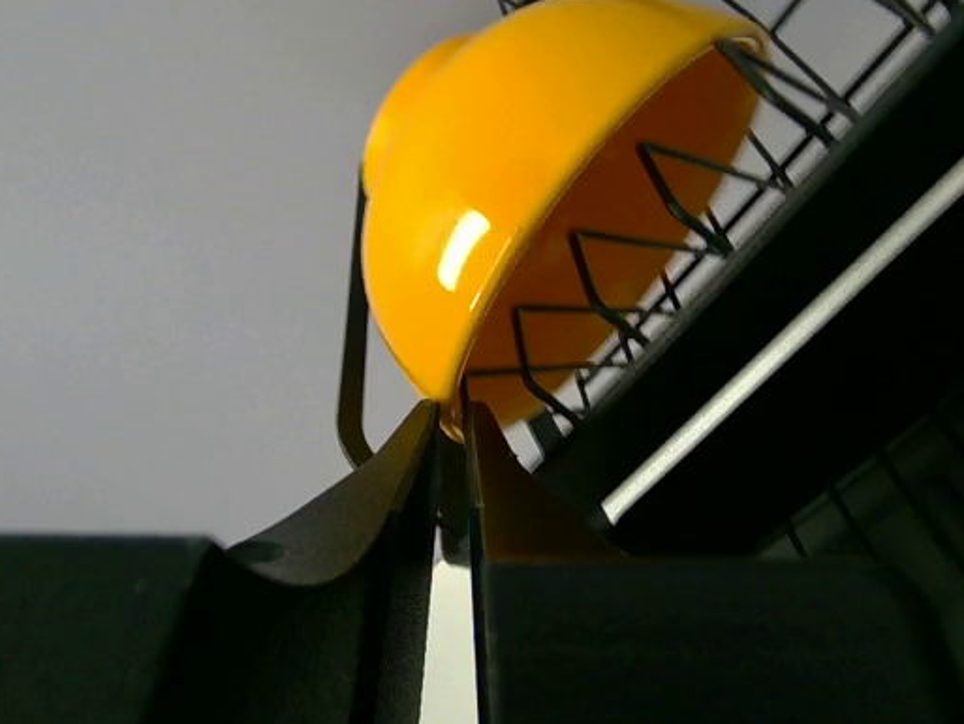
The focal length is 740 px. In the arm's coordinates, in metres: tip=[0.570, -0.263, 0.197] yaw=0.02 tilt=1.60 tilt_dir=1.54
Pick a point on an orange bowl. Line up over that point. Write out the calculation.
Orange bowl: pixel (498, 153)
Where the gripper would land: (452, 415)
Gap right in the image ≈ 0.043 m
Gap up in the image ≈ 0.025 m
Image right, in the arm's axes = (cos(yaw), sin(yaw)) = (cos(0.02), sin(0.02)) = (1.000, 0.020)
Image up, in the arm's axes = (-sin(yaw), cos(yaw)) = (-0.020, 1.000)
Move = gap right × image right + gap up × image up = 0.043 × (1.000, 0.020) + 0.025 × (-0.020, 1.000) = (0.042, 0.026) m
New position = tip + move = (0.570, -0.263) + (0.042, 0.026) = (0.612, -0.237) m
Length of the move = √(0.042² + 0.026²) = 0.049 m
Lined up before the move (within 0.02 m)? 0.049 ≥ 0.02, so no
